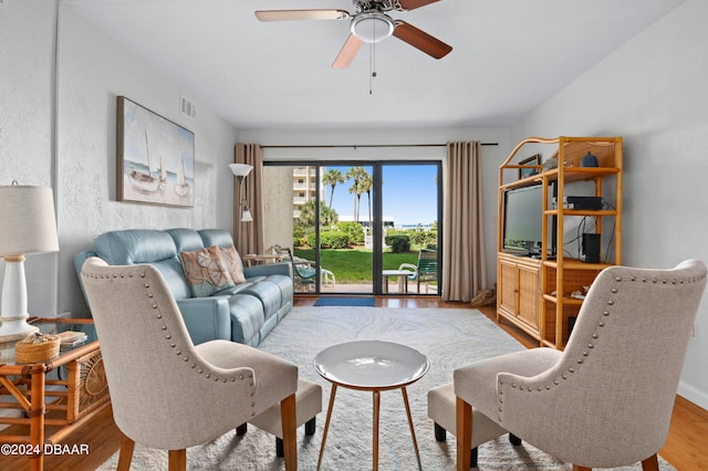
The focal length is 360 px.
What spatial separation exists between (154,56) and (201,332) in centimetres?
231

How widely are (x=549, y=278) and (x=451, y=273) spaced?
1.95m

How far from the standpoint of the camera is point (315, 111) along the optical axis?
14.2ft

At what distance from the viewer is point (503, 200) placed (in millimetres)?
4465

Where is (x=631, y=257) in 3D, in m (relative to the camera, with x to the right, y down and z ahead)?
(2.12, 0.17, 2.75)

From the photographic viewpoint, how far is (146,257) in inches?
107

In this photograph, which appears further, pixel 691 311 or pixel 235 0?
pixel 235 0

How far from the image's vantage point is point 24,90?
1980 millimetres

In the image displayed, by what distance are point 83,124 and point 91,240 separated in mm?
785

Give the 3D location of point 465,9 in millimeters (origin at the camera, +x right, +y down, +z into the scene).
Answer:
(710, -1445, 2291)

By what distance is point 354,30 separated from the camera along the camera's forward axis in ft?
6.50

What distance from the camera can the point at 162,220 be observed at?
338 centimetres

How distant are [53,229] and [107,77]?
1573mm

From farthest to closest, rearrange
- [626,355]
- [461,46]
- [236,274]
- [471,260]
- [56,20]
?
[471,260] → [236,274] → [461,46] → [56,20] → [626,355]

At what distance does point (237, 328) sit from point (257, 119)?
3118 millimetres

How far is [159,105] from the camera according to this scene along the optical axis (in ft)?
10.8

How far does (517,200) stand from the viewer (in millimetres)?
3814

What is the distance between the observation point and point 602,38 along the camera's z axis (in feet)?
8.72

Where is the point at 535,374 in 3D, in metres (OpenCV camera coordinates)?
(0.72, 0.55, 1.42)

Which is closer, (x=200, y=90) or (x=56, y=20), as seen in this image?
(x=56, y=20)

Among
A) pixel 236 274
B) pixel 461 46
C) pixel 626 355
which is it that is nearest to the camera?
pixel 626 355

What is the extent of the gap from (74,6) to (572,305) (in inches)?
161
